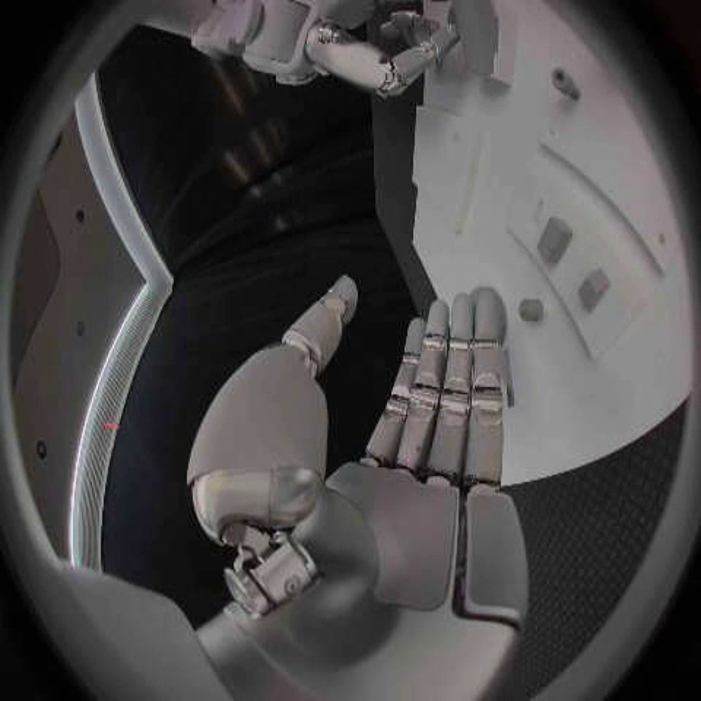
nearer to lens (pixel (216, 244) / pixel (314, 294))	Pixel (314, 294).
shallower of pixel (469, 183) and pixel (240, 175)	Pixel (469, 183).
pixel (298, 194) distance from lens	1166 mm.
pixel (323, 250) distance to camera	1254 mm.
pixel (326, 186) distance to camera	1149 mm.
pixel (323, 250) distance from pixel (216, 244)	877 mm.
3D dist pixel (326, 186) to pixel (298, 194)	195 mm.
est. distance pixel (240, 175) to pixel (314, 294)	898 mm.
